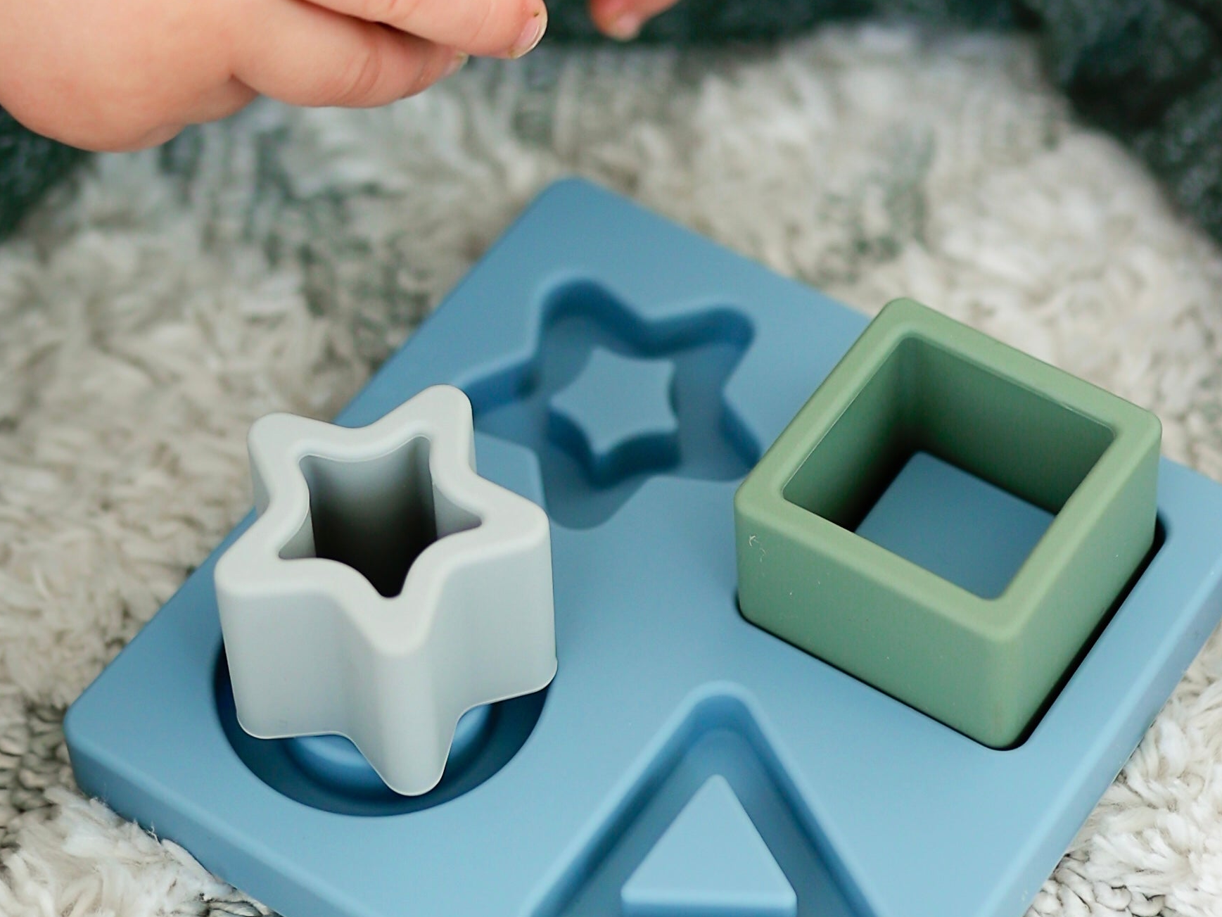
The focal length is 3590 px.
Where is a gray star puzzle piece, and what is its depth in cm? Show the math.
Pixel: (380, 585)
Opposite edges: (385, 416), (396, 790)
Size in the image = √((396 − 385)² + (790 − 416)²) = 374 px
Physical size ≈ 5.3 cm
Distance = focal length × physical size / size in the image = 3590 × 5.3 / 374 = 50.9 cm
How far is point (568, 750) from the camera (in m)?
0.52
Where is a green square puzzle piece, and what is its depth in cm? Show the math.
Pixel: (974, 436)
Opposite edges: (742, 595), (1158, 441)
Size in the image = √((1158 − 742)² + (595 − 441)²) = 444 px
Physical size ≈ 6.5 cm
Distance = focal length × physical size / size in the image = 3590 × 6.5 / 444 = 52.6 cm
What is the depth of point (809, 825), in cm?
51.8
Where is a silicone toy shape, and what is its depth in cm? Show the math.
Pixel: (670, 713)
Opposite edges: (137, 642), (1092, 806)
Size in the image = √((1092 − 137)² + (806 − 642)²) = 969 px
Physical size ≈ 14.0 cm
Distance = focal length × physical size / size in the image = 3590 × 14.0 / 969 = 51.9 cm
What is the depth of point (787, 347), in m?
0.58
